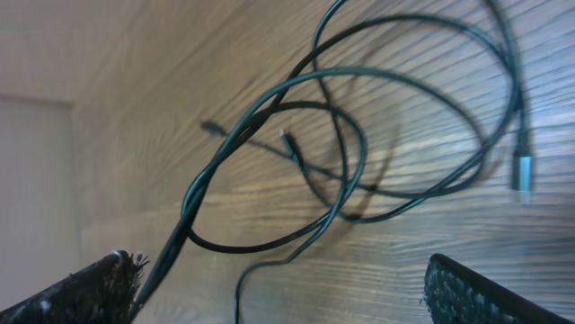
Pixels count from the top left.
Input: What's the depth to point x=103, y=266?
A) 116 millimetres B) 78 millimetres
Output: B)
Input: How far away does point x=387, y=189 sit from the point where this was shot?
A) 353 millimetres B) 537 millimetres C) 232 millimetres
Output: C)
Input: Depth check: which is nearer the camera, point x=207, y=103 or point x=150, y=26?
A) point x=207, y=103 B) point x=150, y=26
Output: A)
